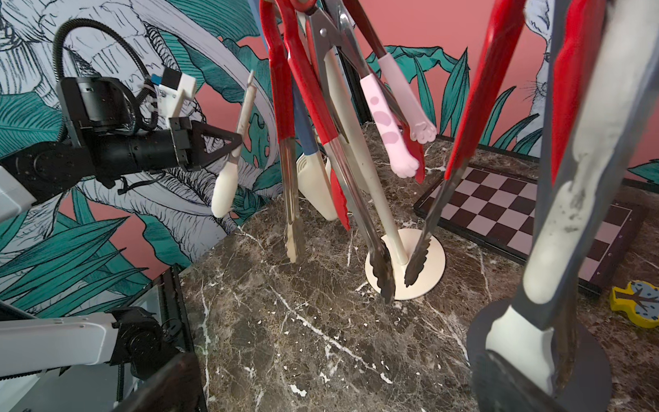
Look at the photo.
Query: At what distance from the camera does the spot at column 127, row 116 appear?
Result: 0.396m.
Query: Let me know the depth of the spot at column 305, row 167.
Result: 0.324m, roughly.
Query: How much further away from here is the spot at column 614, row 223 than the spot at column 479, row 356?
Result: Estimated 0.278m.
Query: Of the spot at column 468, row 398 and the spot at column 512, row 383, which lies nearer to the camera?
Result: The spot at column 512, row 383.
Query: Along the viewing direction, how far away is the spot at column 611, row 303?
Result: I'd estimate 0.330m.
